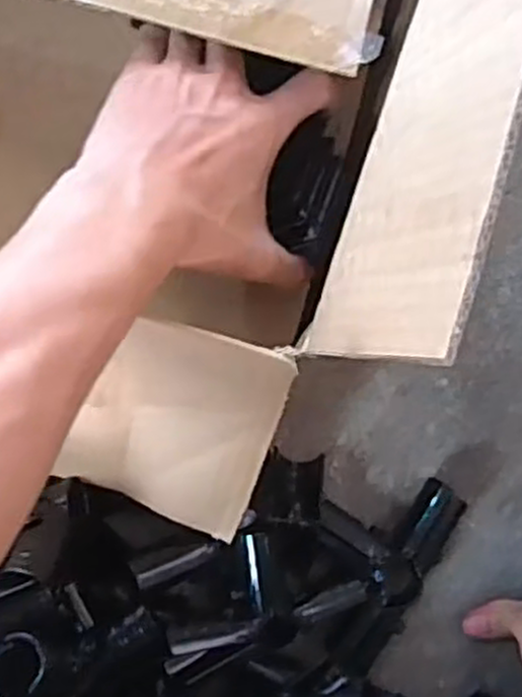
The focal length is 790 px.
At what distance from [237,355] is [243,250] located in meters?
0.055

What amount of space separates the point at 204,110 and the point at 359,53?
3.11 inches

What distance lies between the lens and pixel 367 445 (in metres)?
0.513

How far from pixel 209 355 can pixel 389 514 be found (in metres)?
0.195

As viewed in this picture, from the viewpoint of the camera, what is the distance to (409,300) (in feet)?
0.963

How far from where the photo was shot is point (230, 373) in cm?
39.8

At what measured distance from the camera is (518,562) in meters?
0.509

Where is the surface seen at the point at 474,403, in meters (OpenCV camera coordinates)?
(0.141, 0.039, 0.519)

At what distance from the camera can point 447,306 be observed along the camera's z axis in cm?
27.0

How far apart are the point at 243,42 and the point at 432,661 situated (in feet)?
1.263

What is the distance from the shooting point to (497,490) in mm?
513

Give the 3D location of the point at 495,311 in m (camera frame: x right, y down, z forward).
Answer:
(0.155, -0.020, 0.529)

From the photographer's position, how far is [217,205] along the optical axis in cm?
39.9

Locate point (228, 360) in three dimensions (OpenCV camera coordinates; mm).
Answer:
(-16, 9, 396)

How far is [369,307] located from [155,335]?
12.4 cm

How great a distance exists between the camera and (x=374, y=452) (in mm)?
511

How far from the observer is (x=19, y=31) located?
0.504 meters
